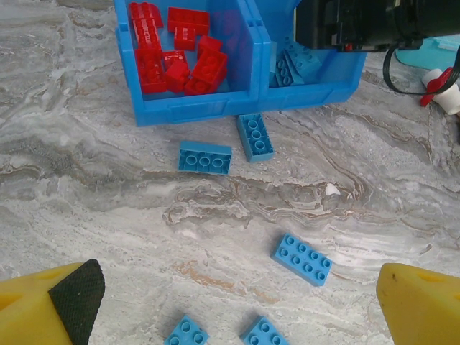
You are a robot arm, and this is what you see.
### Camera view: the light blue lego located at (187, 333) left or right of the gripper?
left

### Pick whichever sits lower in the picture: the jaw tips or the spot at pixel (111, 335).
the spot at pixel (111, 335)

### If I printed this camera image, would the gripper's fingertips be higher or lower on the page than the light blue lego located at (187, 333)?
higher

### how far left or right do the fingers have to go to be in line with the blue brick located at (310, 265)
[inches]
3.3 inches to the right

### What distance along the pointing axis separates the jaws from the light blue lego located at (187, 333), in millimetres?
108 millimetres

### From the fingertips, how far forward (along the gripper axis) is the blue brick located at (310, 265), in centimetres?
17.5 centimetres

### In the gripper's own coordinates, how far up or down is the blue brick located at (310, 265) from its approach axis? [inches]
6.3 inches down

